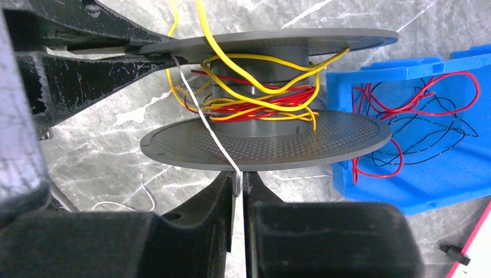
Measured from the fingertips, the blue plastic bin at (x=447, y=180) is 28.0 centimetres away.
